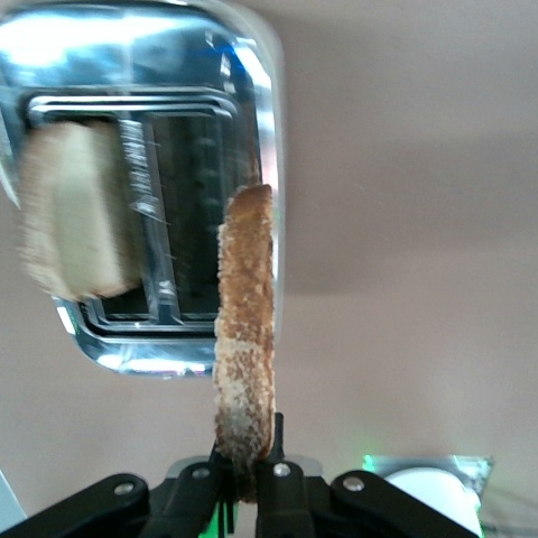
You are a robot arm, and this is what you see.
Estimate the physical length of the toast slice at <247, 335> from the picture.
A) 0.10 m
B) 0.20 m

A) 0.10 m

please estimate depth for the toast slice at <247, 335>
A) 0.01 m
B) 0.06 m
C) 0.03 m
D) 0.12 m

D) 0.12 m

